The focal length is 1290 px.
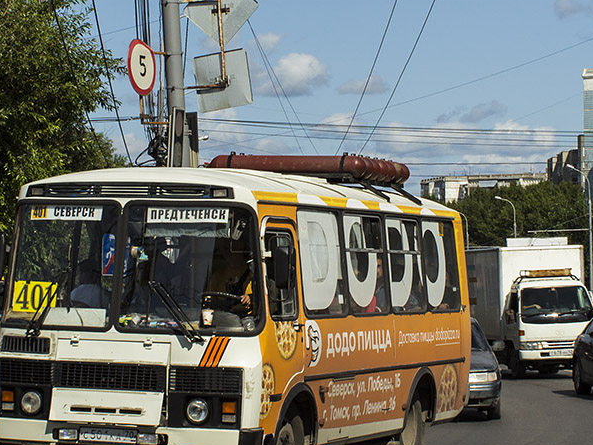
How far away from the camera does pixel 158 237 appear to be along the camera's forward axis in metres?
10.2

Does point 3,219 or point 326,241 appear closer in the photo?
point 326,241

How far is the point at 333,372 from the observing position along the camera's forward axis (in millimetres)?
11500

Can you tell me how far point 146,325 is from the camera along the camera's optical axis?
9984mm

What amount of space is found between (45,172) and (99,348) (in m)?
13.4

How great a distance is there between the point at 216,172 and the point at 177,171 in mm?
388

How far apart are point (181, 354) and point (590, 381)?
16.5 metres

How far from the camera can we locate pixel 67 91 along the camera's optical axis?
23.3 meters

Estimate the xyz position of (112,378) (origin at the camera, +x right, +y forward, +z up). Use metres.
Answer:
(-1.42, 9.95, -1.20)

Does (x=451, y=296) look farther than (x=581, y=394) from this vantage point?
No

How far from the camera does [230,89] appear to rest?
52.0 feet

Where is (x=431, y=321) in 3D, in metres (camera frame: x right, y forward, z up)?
(1.46, 14.23, -1.07)

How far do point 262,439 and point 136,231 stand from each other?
191cm

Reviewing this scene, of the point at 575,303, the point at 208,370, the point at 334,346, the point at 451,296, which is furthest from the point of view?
the point at 575,303

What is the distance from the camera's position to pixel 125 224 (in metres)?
10.3

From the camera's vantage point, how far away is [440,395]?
14.5 metres

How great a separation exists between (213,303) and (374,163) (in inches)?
179

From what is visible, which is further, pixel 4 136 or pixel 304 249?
pixel 4 136

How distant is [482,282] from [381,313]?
2455 cm

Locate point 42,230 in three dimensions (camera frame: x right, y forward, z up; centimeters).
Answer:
(-210, 1058, -7)

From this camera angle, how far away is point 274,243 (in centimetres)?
1048

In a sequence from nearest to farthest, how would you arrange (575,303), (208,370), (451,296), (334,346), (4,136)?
(208,370)
(334,346)
(451,296)
(4,136)
(575,303)

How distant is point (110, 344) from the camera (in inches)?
392
